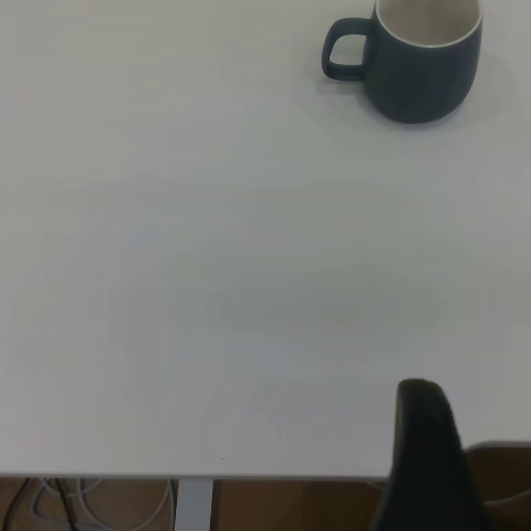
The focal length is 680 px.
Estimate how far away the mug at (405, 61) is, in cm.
54.8
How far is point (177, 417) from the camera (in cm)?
45.8
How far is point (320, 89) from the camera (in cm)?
57.5
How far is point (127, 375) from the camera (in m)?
0.47
